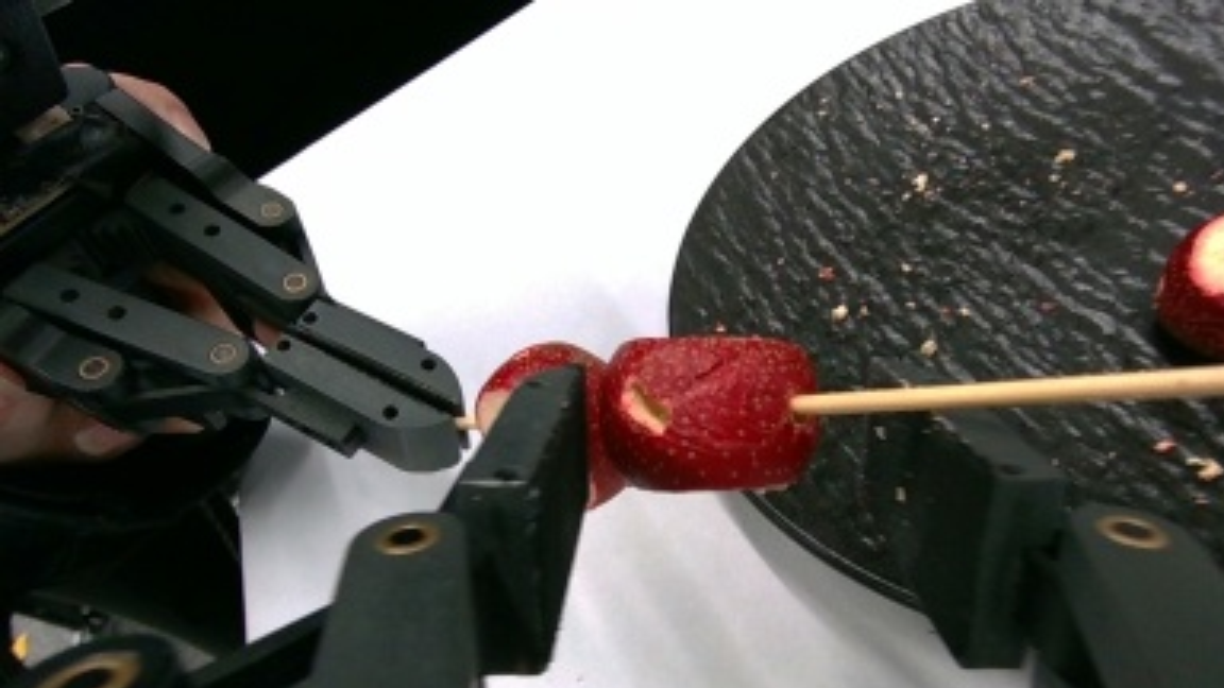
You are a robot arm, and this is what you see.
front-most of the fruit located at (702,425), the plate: fruit
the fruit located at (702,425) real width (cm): 2.6
